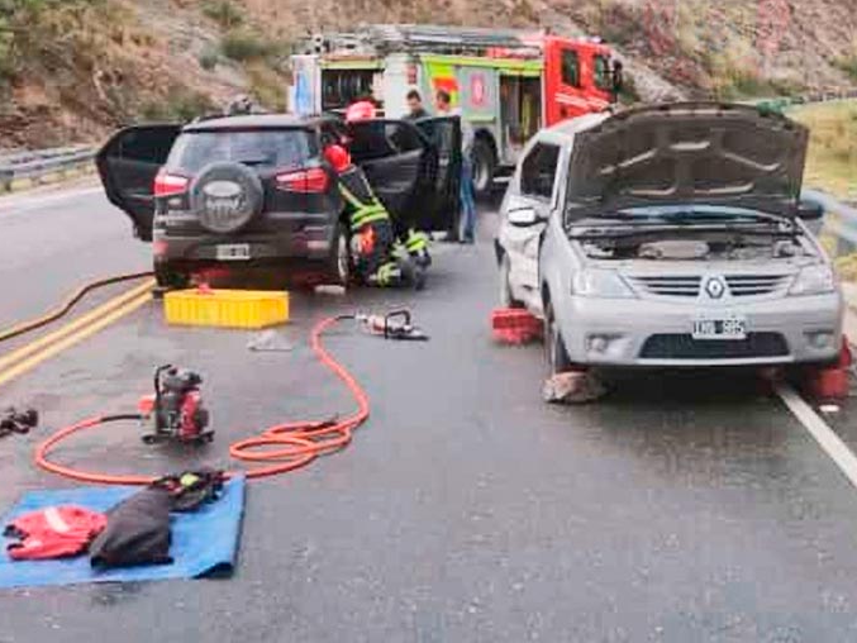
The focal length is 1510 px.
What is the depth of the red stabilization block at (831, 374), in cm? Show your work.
Edges: (844, 336), (843, 400)
True size ~ 39.5 cm
Size in pixels = sqrt((844 - 843)**2 + (400 - 336)**2) = 64 px
Depth = focal length * true size / size in pixels = 1510 * 39.5 / 64 = 932.0 cm
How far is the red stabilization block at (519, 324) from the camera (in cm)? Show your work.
Edges: (490, 326), (541, 326)
True size ~ 38.7 cm
Size in pixels = 541 - 490 = 51 px
Depth = focal length * true size / size in pixels = 1510 * 38.7 / 51 = 1145.8 cm
